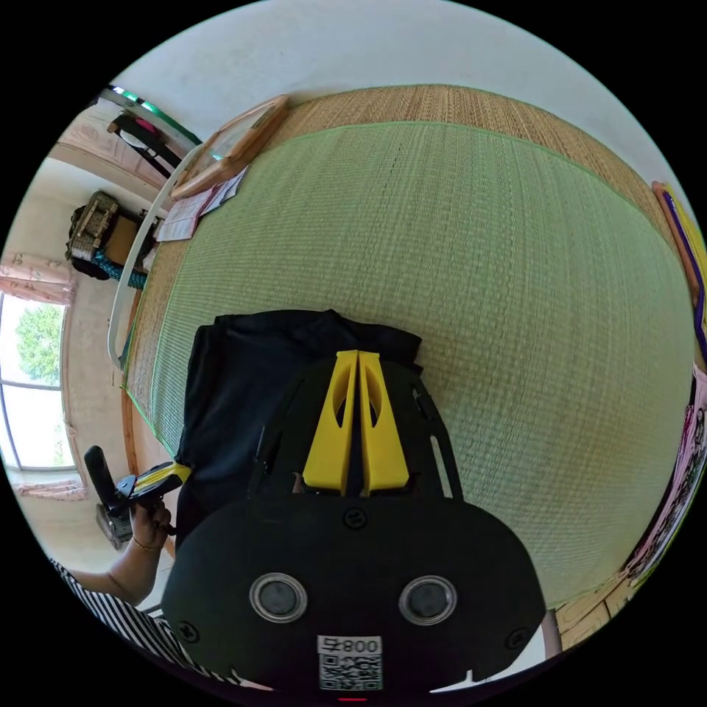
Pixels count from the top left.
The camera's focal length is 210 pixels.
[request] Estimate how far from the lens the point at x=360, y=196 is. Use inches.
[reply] 10.5 in
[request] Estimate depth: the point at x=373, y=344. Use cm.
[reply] 22.2 cm
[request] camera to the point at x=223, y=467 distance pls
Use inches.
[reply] 11.0 in
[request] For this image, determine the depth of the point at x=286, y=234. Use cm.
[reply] 30.7 cm
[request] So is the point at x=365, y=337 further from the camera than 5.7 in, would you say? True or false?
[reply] true
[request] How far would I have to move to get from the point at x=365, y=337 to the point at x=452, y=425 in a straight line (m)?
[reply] 0.139 m
